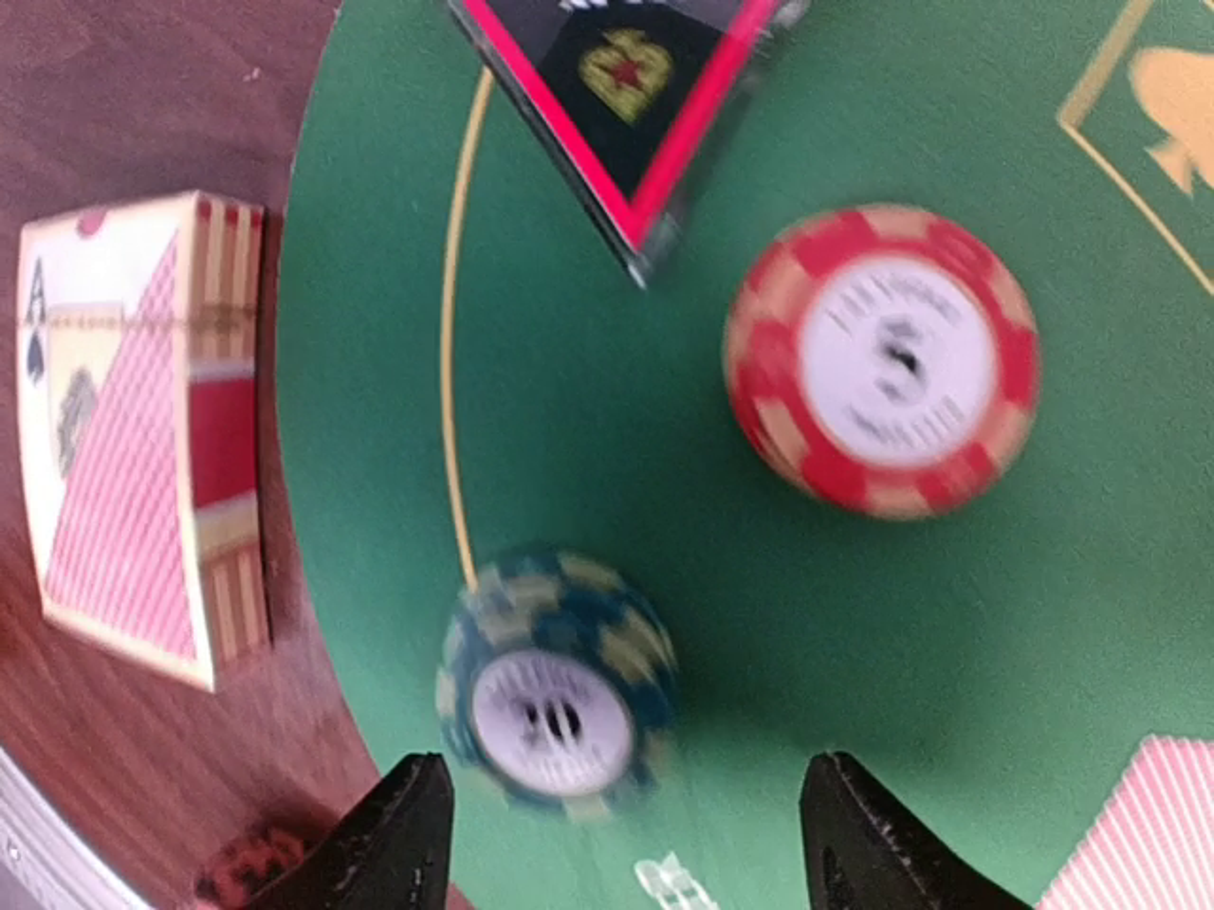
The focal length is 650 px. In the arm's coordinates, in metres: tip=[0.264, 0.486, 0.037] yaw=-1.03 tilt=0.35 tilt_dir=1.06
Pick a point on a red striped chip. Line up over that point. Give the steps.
Red striped chip: at (882, 359)
Where the gripper would land: (631, 780)
Gap right in the picture ≈ 0.035 m
Gap up in the picture ≈ 0.066 m
Picture right, in the arm's axes = (cos(yaw), sin(yaw)) = (cos(-1.03), sin(-1.03)) = (0.515, -0.857)
Picture up, in the arm's axes = (-sin(yaw), cos(yaw)) = (0.857, 0.515)
Move = gap right * picture right + gap up * picture up = 0.035 * (0.515, -0.857) + 0.066 * (0.857, 0.515) = (0.075, 0.004) m
Goal = tip + move = (0.264, 0.486) + (0.075, 0.004) = (0.339, 0.490) m
Distance to move = sqrt(0.075^2 + 0.004^2) = 0.075 m
Already lined up (within 0.02 m)? 0.075 >= 0.02, so no
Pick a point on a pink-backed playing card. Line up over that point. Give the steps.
Pink-backed playing card: at (137, 294)
Where the gripper would land: (631, 780)
Gap right in the picture ≈ -0.085 m
Gap up in the picture ≈ 0.084 m
Picture right, in the arm's axes = (cos(yaw), sin(yaw)) = (cos(-1.03), sin(-1.03)) = (0.515, -0.857)
Picture up, in the arm's axes = (-sin(yaw), cos(yaw)) = (0.857, 0.515)
Move = gap right * picture right + gap up * picture up = -0.085 * (0.515, -0.857) + 0.084 * (0.857, 0.515) = (0.028, 0.116) m
Goal = tip + move = (0.264, 0.486) + (0.028, 0.116) = (0.292, 0.602) m
Distance to move = sqrt(0.028^2 + 0.116^2) = 0.119 m
Already lined up (within 0.02 m)? 0.119 >= 0.02, so no
